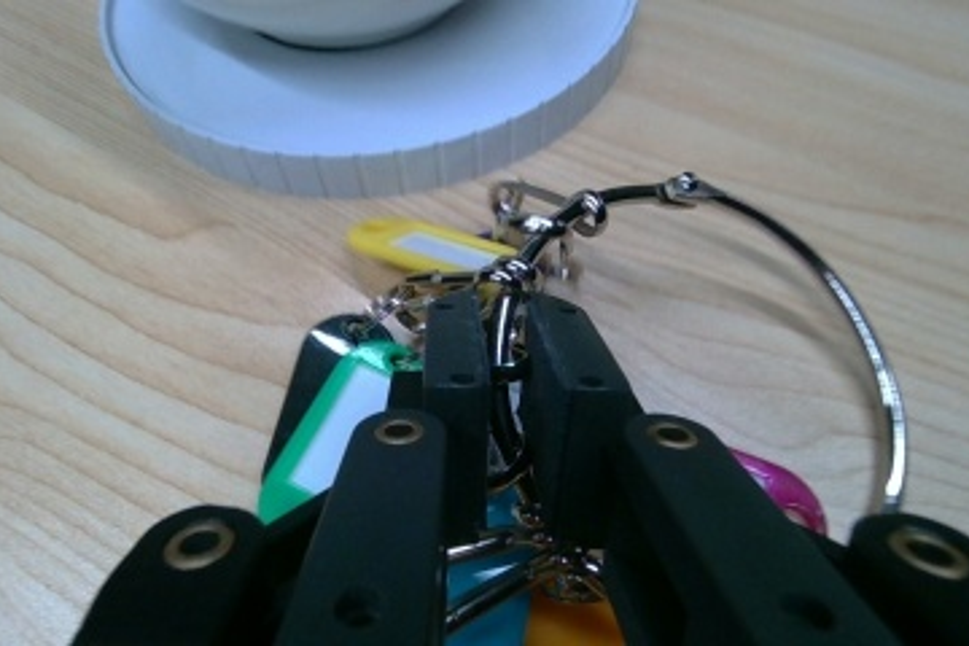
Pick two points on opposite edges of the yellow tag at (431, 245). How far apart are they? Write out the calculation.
True size: about 1.1 cm
Edges: (425, 271), (436, 226)
Size in pixels = sqrt((436 - 425)^2 + (271 - 226)^2) = 46 px
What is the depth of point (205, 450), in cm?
12.5
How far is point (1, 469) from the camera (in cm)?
12.5
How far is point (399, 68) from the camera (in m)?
0.16
